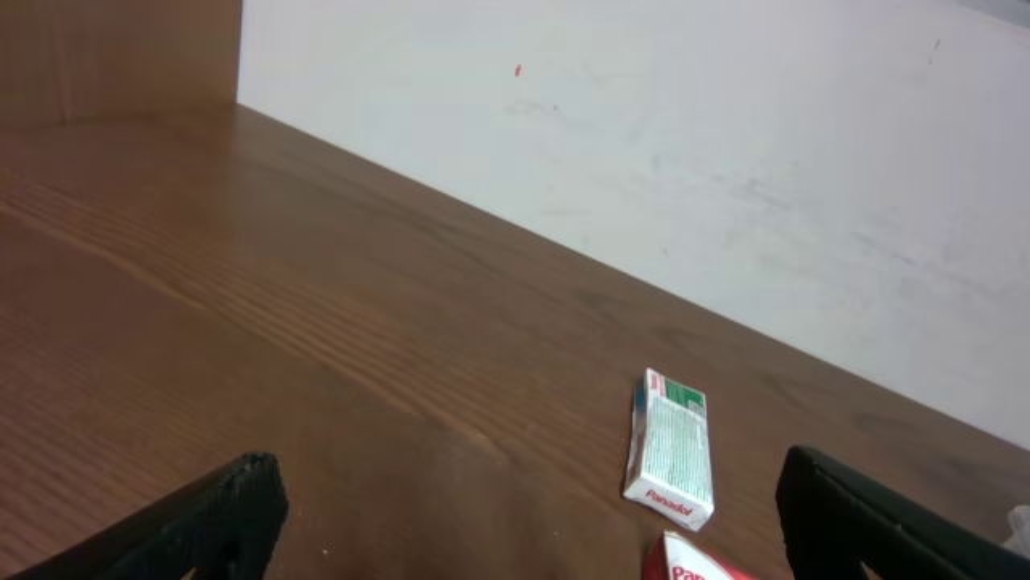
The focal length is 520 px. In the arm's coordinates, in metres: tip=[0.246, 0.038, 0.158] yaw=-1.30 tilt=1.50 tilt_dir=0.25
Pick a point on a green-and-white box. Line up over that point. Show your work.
Green-and-white box: at (670, 461)
Spot straight below the gripper: below the picture
Offset right in the picture ≈ 0.149 m
Offset up in the picture ≈ 0.164 m
Picture right, in the arm's axes = (cos(yaw), sin(yaw)) = (cos(-1.30), sin(-1.30)) = (0.267, -0.964)
Picture up, in the arm's axes = (-sin(yaw), cos(yaw)) = (0.964, 0.267)
Move = offset right × picture right + offset up × picture up = 0.149 × (0.267, -0.964) + 0.164 × (0.964, 0.267) = (0.198, -0.100) m
Target = tip + move = (0.246, 0.038) + (0.198, -0.100) = (0.444, -0.062) m
Distance to move = √(0.198² + (-0.100)²) = 0.222 m
Already lined up (within 0.02 m)? 0.222 ≥ 0.02, so no
